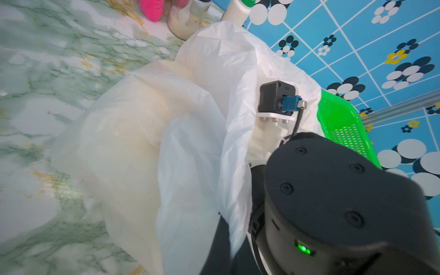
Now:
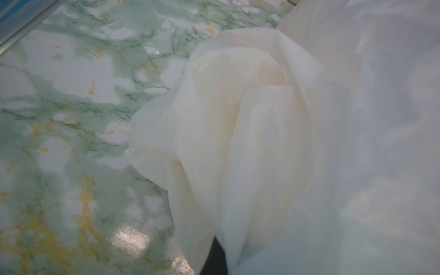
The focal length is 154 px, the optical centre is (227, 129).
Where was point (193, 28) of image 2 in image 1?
[62, 62]
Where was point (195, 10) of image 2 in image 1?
[63, 43]
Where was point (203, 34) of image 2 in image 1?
[77, 69]
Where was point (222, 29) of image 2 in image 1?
[103, 62]
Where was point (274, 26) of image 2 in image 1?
[164, 59]
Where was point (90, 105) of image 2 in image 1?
out of view
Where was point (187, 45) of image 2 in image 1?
[54, 81]
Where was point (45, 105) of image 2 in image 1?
out of view
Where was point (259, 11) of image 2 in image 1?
[146, 44]
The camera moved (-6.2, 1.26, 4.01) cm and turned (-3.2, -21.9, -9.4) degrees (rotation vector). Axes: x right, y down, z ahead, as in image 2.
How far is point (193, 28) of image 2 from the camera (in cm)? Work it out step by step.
Same point in image 1: (62, 62)
Lens distortion: small, but non-square pixels can throw off triangulation
Depth by eye ≈ 21.8 cm
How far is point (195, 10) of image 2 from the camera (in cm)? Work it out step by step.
Same point in image 1: (63, 43)
Lens distortion: small, but non-square pixels can throw off triangulation
Depth by eye ≈ 22.5 cm
